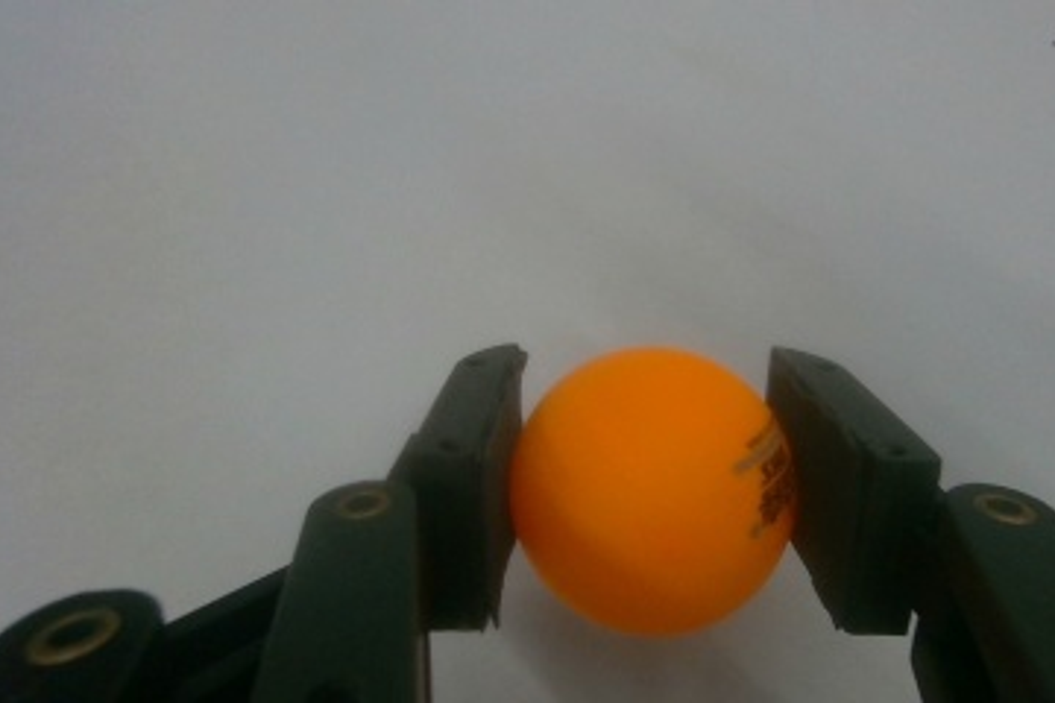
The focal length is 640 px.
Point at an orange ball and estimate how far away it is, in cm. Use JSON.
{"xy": [652, 464], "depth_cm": 7.5}
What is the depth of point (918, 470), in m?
0.068
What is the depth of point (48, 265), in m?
0.160
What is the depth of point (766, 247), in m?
0.159
